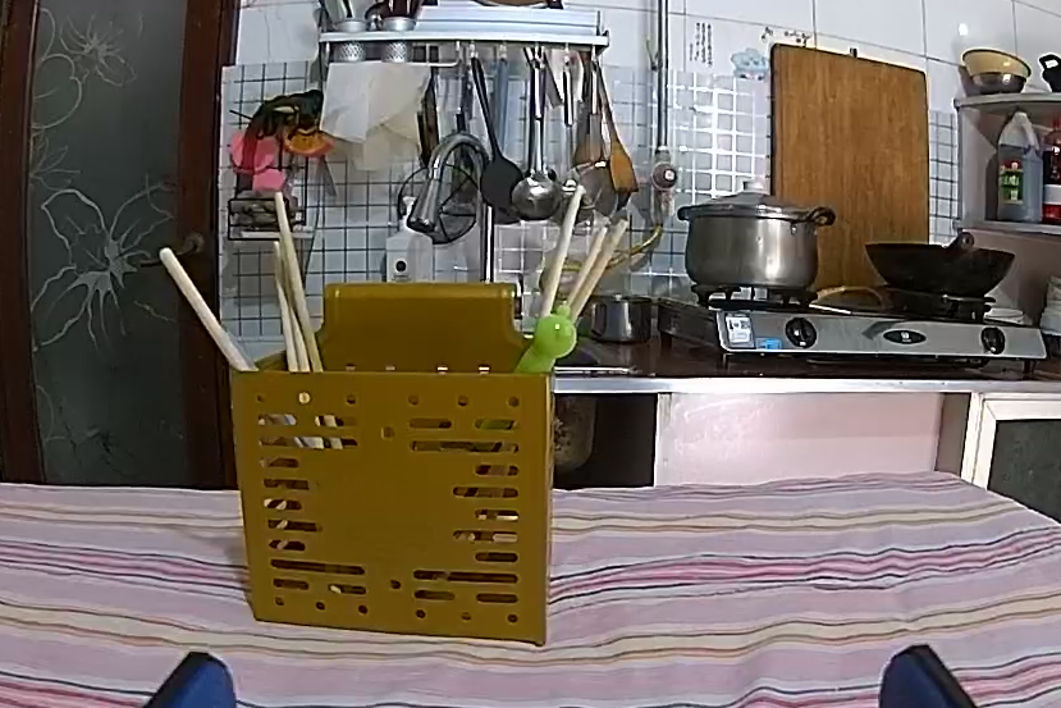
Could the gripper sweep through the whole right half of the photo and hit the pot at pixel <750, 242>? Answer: yes
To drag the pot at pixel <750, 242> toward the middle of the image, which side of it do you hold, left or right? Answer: left
